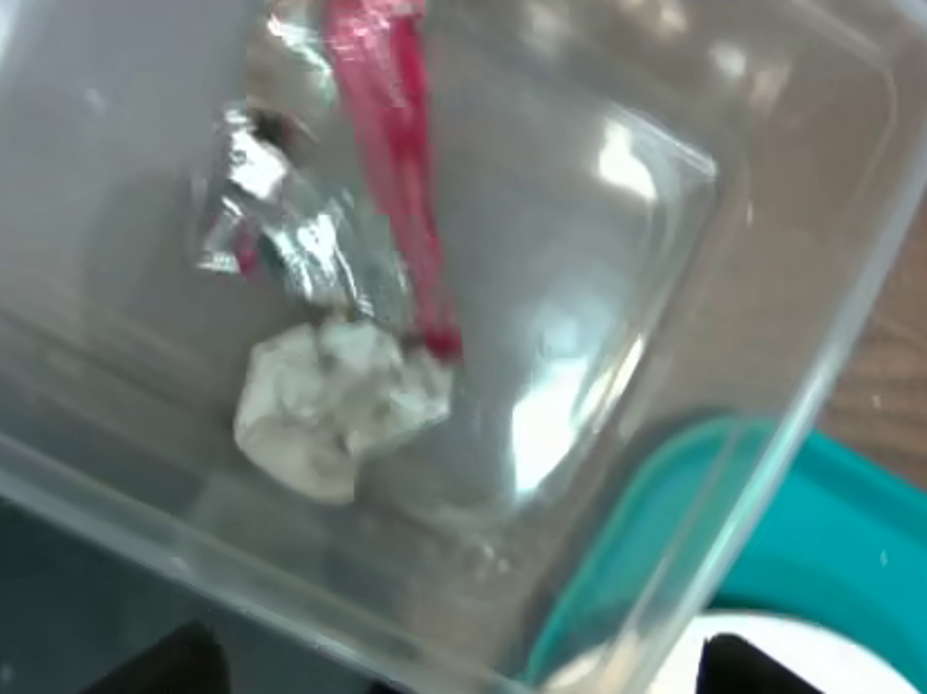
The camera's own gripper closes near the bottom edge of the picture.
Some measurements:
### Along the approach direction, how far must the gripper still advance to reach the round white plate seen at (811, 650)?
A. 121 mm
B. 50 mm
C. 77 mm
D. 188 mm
A

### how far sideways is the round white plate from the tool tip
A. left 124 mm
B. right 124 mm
B

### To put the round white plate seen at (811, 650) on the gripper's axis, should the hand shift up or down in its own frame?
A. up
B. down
B

